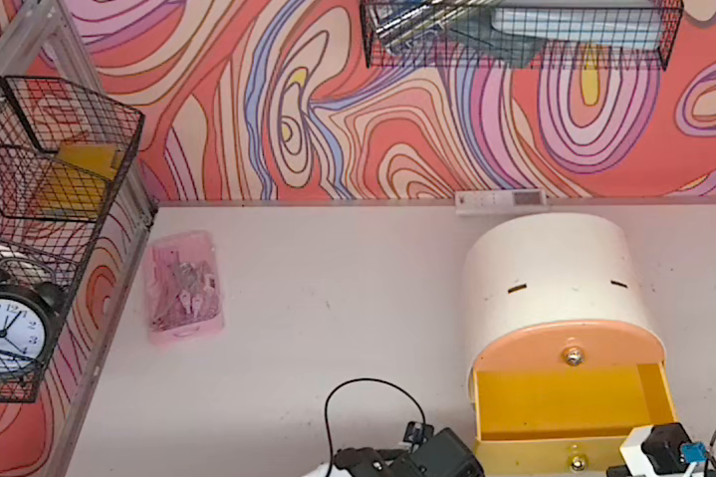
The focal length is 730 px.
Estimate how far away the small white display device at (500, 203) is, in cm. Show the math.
Edge pixels: (453, 205), (546, 201)
True size: about 15.6 cm
Apparent size = sqrt((546 - 453)^2 + (205 - 201)^2) = 93 px
Depth = focal length * true size / apparent size = 730 * 15.6 / 93 = 122.5 cm
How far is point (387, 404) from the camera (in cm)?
81.2
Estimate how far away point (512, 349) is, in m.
0.790
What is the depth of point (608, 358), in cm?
81.1
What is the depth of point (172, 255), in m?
1.151
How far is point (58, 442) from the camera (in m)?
1.004
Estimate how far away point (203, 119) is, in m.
1.132
